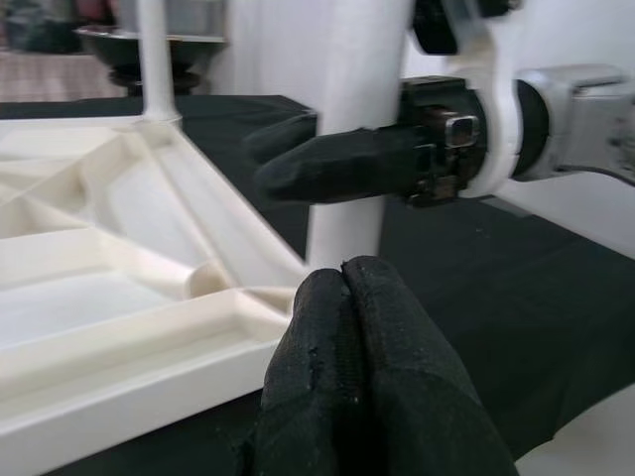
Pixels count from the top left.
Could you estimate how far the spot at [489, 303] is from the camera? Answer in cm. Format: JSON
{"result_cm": 32.5}
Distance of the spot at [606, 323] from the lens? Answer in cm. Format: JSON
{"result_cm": 32.1}
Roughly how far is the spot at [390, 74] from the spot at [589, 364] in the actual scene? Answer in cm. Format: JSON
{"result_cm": 25.2}
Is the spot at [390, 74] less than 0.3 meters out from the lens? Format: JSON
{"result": true}
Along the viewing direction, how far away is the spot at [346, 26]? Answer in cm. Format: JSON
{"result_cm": 15.9}
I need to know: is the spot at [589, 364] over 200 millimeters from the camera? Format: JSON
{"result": true}
